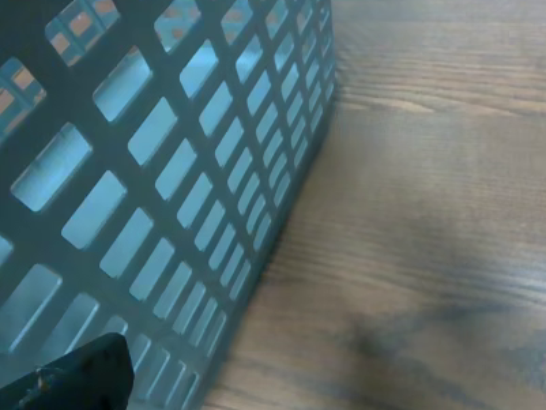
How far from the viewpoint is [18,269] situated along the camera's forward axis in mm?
135

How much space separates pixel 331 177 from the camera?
0.373 m

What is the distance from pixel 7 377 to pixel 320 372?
191 millimetres

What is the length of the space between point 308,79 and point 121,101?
0.562ft

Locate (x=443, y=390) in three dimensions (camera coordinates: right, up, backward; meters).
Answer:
(0.105, -0.115, -0.260)

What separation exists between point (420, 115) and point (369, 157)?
0.066 metres

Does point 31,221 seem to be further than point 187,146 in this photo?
No

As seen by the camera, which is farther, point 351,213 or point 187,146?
point 351,213

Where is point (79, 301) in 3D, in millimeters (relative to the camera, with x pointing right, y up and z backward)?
(-65, -33, -161)

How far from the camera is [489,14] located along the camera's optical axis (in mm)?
446

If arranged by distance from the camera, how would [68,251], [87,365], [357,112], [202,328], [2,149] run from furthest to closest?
[357,112], [202,328], [68,251], [2,149], [87,365]

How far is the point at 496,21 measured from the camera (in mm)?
437

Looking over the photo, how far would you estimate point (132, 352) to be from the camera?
0.195 m

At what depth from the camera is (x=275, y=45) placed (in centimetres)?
24.8

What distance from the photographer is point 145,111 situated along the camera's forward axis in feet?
0.541

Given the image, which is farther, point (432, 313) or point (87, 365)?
point (432, 313)

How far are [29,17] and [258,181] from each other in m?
0.166

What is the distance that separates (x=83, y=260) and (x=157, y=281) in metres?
0.045

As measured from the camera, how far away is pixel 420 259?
311 millimetres

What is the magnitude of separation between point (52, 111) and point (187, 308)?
125mm

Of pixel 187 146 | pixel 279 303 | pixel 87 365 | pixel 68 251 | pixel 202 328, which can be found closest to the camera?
pixel 87 365

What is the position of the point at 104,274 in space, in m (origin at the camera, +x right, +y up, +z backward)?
(-0.059, -0.025, -0.167)

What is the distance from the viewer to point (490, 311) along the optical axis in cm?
27.7
